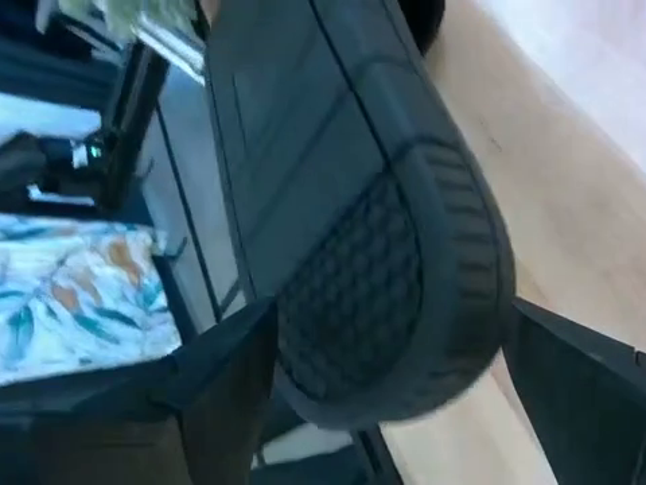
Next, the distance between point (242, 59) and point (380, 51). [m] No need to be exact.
0.08 m
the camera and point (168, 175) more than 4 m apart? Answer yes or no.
No
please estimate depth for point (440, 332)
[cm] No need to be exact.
8 cm
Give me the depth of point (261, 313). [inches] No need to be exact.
4 in
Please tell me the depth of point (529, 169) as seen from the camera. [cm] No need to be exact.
14 cm
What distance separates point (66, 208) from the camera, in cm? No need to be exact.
50 cm
